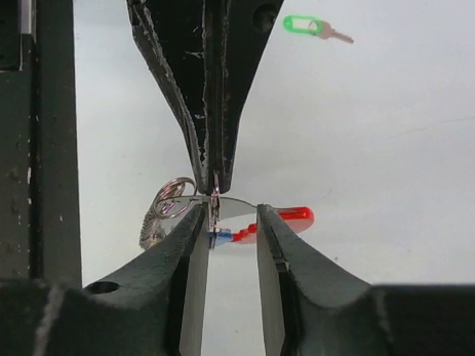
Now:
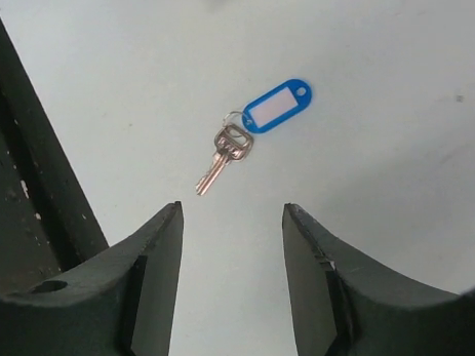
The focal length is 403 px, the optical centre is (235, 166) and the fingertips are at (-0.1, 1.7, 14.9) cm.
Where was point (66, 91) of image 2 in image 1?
[100, 124]
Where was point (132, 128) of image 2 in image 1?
[140, 177]
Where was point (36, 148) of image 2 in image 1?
[46, 147]
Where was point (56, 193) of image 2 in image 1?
[46, 189]
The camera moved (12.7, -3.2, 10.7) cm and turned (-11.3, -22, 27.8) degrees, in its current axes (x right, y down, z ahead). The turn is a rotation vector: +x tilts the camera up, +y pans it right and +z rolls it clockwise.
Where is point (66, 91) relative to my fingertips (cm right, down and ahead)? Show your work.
Match in image 1: (100, 124)
Lens distortion: small
Without the rotation = (100, 124) rotated by (11.3, 22, -27.8) degrees = (230, 78)
Shift in x = 230 − 66 = 164 px
Pixels from centre = 230 − 235 = -5 px
Depth = (focal length × move right − pixels from centre × move ahead) / shift = (403 × 12.7 − (-5) × 10.7) / 164 = (5118.1 − (-53.5)) / 164 = 5171.6 / 164 = 31.5 cm
Right of the camera ≈ -13.4 cm
Down from the camera ≈ -5.9 cm
Offset = (right, down, depth) − fingertips = (-13.4, -5.9, 31.5) − (-0.1, 1.7, 14.9) = (-13.3, -7.6, 16.6) cm
Is that point where the fingertips would close? no
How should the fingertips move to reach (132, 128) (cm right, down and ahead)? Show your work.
Match in image 1: (140, 177)
Lens distortion: small
Without the rotation = (140, 177) rotated by (11.3, 22, -27.8) degrees = (288, 105)
Shift in x = 288 − 132 = 156 px
Pixels from centre = 288 − 235 = 53 px
Depth = (focal length × move right − pixels from centre × move ahead) / shift = (403 × 12.7 − 53 × 10.7) / 156 = (5118.1 − 567.1) / 156 = 4551 / 156 = 29.2 cm
Right of the camera = (x − centre x) × depth / focal length = (132 − 235) × 29.2 / 403 = -7.5 cm
Down from the camera = (y − centre y) × depth / focal length = (128 − 166) × 29.2 / 403 = -2.8 cm
Offset = (right, down, depth) − fingertips = (-7.5, -2.8, 29.2) − (-0.1, 1.7, 14.9) = (-7.4, -4.5, 14.3) cm
Is that point where the fingertips would close? no
